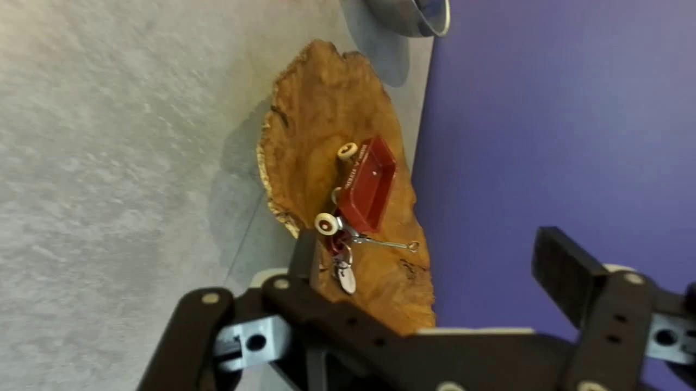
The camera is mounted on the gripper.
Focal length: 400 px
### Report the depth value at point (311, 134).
Around 0.347 meters

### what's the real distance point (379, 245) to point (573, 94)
Around 0.367 meters

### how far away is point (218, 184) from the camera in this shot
Around 0.279 meters

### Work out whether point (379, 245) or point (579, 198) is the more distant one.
Point (579, 198)

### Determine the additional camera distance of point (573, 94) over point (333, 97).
Around 0.172 meters

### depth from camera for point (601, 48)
Around 0.551 meters

